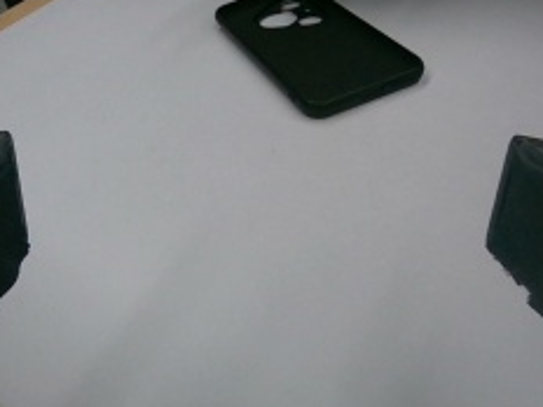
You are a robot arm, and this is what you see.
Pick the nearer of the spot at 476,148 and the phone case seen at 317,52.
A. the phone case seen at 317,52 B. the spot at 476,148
B
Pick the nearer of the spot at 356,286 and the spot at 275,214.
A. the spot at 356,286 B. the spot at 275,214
A
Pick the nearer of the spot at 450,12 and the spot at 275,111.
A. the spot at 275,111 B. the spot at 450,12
A
